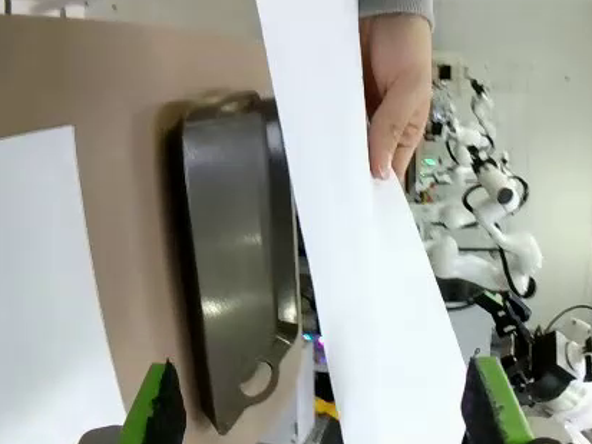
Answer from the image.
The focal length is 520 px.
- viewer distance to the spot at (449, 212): 2.8 metres
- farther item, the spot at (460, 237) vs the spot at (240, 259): the spot at (460, 237)
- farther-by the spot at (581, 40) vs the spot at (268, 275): 3.8 metres
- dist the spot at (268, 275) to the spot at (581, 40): 5.2 metres
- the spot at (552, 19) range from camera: 4.5 metres
